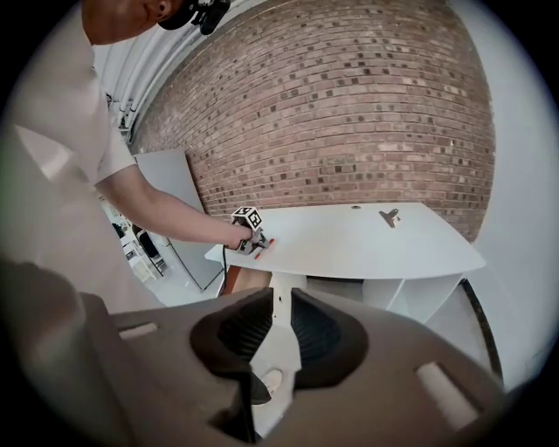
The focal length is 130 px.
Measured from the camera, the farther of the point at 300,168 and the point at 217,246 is the point at 300,168.
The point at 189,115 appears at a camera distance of 95.5 centimeters.
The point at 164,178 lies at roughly 94.5 centimeters from the camera.
